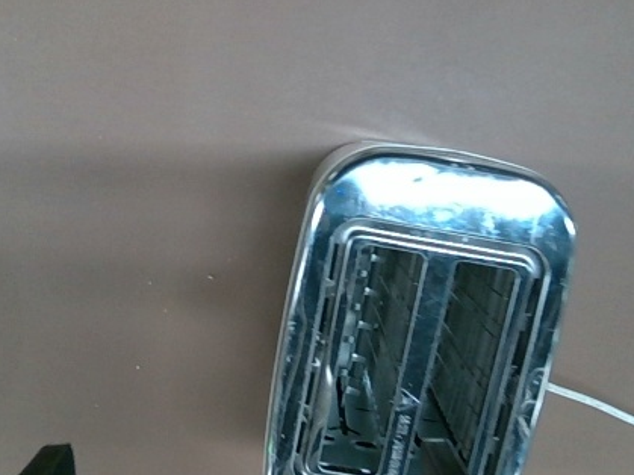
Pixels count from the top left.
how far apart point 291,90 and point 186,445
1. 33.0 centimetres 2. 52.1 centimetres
1. 33.0 centimetres
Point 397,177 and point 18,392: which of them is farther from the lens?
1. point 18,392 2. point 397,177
1. point 18,392
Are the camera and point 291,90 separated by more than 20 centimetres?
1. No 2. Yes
2. Yes
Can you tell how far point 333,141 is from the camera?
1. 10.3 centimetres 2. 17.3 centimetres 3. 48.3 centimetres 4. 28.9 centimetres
3. 48.3 centimetres
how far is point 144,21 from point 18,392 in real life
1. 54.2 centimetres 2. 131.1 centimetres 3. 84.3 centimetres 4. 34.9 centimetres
4. 34.9 centimetres
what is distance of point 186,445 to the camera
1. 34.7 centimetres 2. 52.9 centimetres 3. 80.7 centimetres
2. 52.9 centimetres
